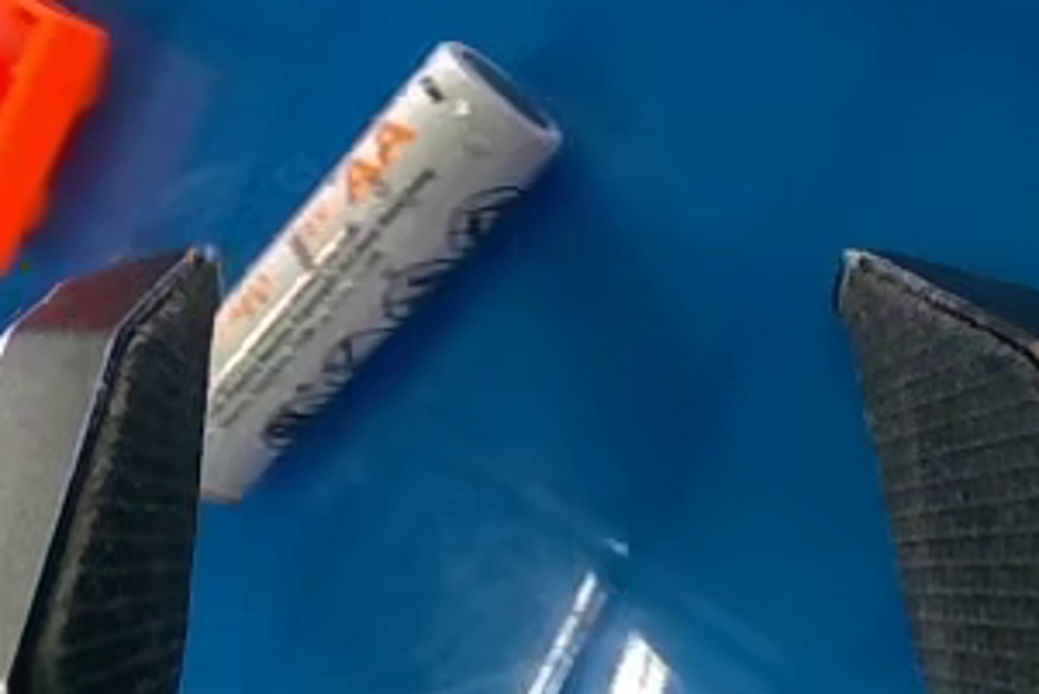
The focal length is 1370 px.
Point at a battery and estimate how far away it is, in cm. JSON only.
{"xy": [377, 267], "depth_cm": 13.2}
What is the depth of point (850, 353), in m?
0.109
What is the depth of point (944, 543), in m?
0.085
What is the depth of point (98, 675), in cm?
6.7
